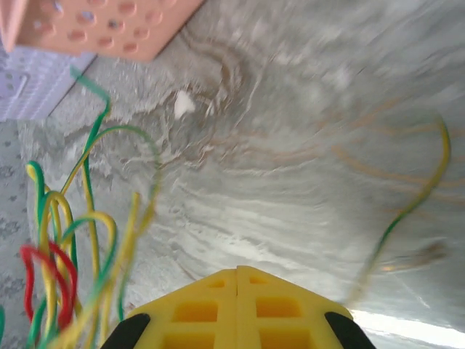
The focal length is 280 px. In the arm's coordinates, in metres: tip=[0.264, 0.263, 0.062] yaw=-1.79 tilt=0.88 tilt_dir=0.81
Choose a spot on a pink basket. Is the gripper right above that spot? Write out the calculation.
Pink basket: at (131, 29)
Going straight down, the gripper lands at: (312, 250)
Error right in the picture ≈ -0.085 m
Error up in the picture ≈ 0.115 m
Picture right, in the arm's axes = (cos(yaw), sin(yaw)) = (cos(-1.79), sin(-1.79)) = (-0.217, -0.976)
Picture up, in the arm's axes = (-sin(yaw), cos(yaw)) = (0.976, -0.217)
Move = error right × picture right + error up × picture up = -0.085 × (-0.217, -0.976) + 0.115 × (0.976, -0.217) = (0.131, 0.058) m
New position = tip + move = (0.264, 0.263) + (0.131, 0.058) = (0.395, 0.321) m
Distance to move = √(0.131² + 0.058²) = 0.143 m
Lined up (within 0.02 m)? 0.143 ≥ 0.02, so no
